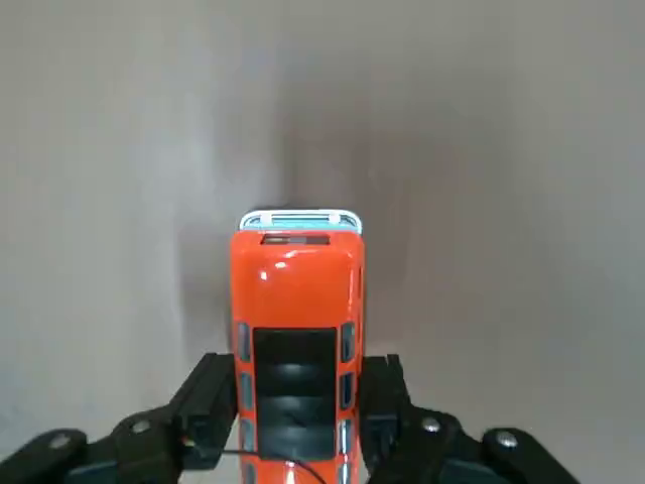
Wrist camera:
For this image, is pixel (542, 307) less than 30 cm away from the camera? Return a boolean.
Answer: true
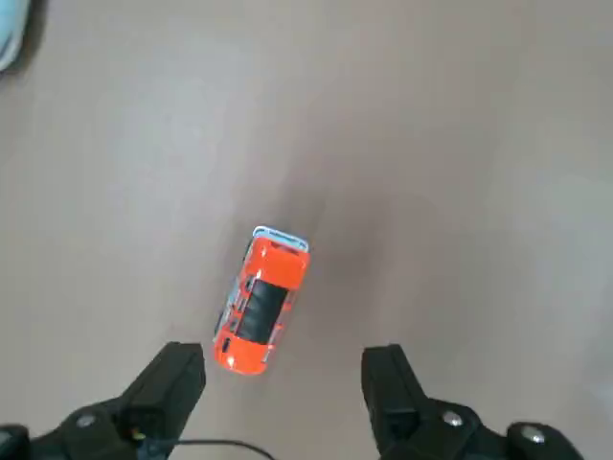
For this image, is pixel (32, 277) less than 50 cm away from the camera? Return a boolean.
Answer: true
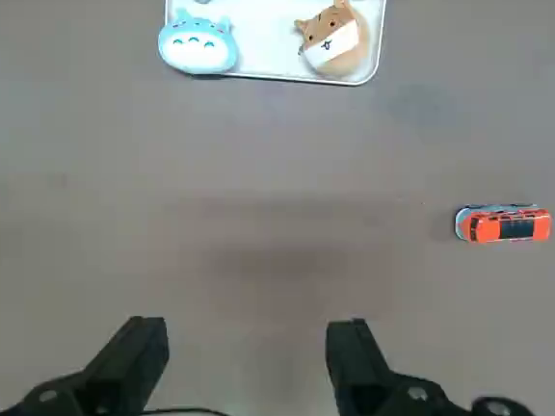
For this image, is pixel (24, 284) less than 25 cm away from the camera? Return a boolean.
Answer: false
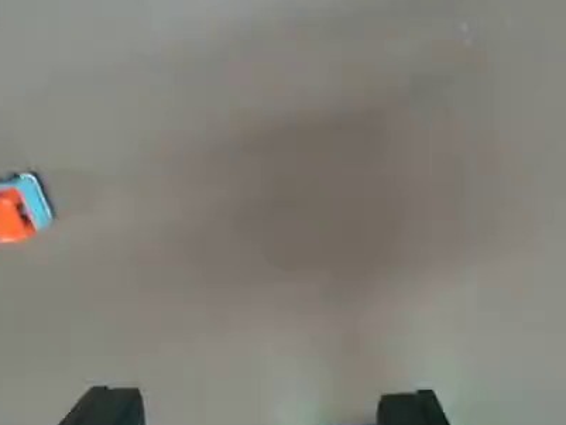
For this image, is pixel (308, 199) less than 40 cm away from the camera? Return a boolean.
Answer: false
